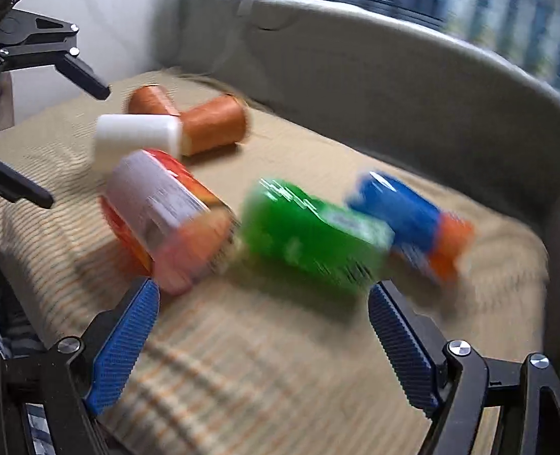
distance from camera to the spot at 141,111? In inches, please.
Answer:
14.6 inches
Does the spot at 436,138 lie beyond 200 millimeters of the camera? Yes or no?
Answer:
yes
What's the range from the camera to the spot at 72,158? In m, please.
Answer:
0.355 meters
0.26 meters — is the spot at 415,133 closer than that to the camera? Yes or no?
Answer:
no
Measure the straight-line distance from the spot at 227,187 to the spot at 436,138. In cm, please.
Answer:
31.3 centimeters
